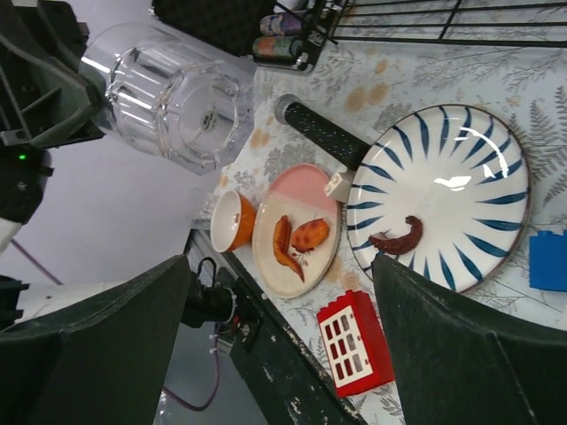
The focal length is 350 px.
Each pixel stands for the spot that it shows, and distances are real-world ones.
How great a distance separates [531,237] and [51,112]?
1.181ft

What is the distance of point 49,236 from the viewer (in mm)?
754

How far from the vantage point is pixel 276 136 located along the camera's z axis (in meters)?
0.65

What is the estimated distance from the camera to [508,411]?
0.205ft

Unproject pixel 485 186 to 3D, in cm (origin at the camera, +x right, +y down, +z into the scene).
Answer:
(18.3, -2.7, 31.5)

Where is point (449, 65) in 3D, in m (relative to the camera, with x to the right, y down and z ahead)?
(0.181, -0.166, 0.377)

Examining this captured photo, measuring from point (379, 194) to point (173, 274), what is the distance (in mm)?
329

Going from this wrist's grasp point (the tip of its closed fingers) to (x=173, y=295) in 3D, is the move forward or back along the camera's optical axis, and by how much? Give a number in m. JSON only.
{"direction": "back", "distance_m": 0.023}

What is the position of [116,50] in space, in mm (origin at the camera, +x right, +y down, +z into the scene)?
(-99, -98, 205)

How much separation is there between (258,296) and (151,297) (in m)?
0.51

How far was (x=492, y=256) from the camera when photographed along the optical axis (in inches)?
11.66

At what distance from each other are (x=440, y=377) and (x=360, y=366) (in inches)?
11.77

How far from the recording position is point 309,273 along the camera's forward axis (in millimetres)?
492

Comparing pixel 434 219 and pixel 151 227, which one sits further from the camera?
pixel 151 227

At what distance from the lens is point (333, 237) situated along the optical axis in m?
0.46

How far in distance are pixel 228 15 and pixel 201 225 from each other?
1.429 ft

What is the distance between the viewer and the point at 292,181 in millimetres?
568

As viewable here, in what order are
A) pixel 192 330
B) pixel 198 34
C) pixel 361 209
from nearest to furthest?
1. pixel 361 209
2. pixel 198 34
3. pixel 192 330

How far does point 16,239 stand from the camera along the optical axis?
0.72 metres

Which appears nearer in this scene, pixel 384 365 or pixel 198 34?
pixel 384 365

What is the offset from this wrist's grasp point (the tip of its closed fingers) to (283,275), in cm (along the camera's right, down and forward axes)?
(0.0, 7.3, 39.3)

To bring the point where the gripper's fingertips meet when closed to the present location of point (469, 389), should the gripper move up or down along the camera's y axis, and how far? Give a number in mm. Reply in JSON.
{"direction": "down", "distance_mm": 17}

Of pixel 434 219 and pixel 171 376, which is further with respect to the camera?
pixel 171 376

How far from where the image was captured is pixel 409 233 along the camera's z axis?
359 mm

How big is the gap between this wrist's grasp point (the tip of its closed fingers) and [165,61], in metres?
0.14

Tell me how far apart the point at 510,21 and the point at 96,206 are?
79.9cm

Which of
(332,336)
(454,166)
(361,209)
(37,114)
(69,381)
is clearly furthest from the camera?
(361,209)
